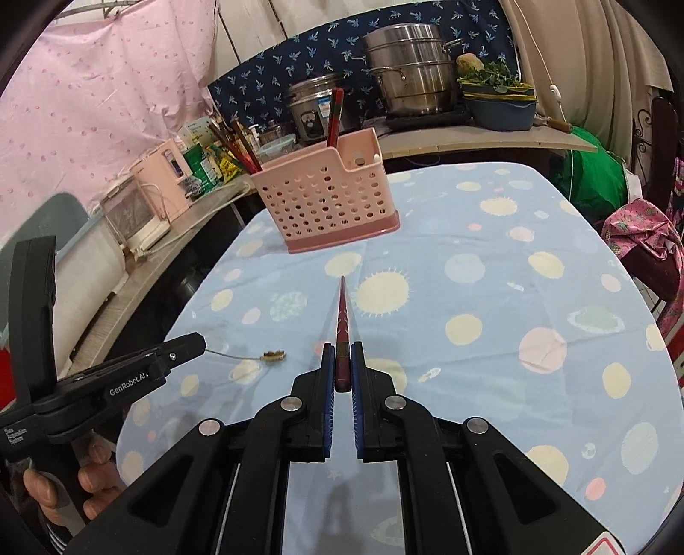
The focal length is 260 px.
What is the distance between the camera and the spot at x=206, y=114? 1028 mm
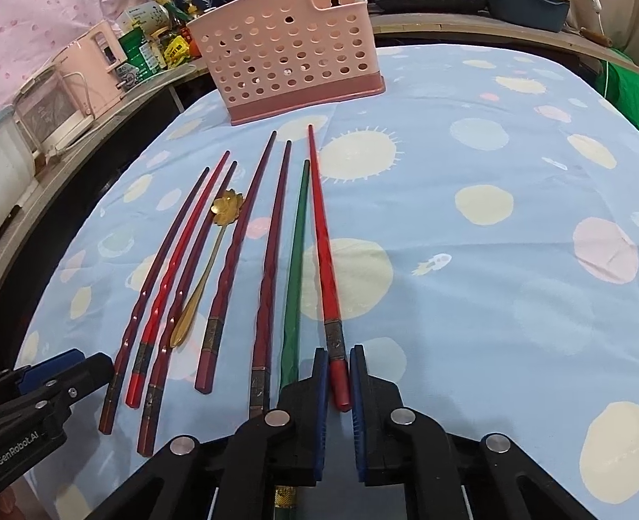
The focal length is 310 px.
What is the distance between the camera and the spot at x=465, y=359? 110 mm
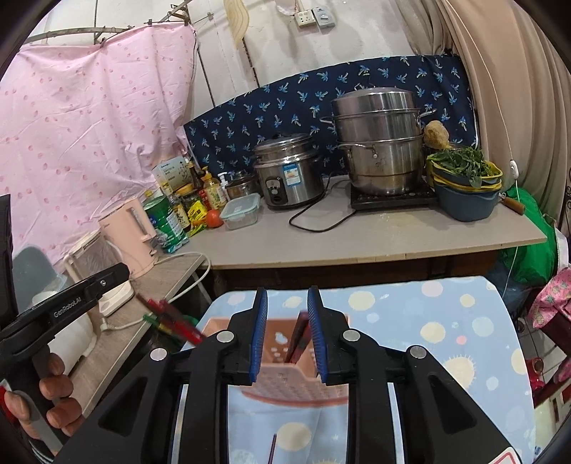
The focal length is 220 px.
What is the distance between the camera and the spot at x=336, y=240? 571 mm
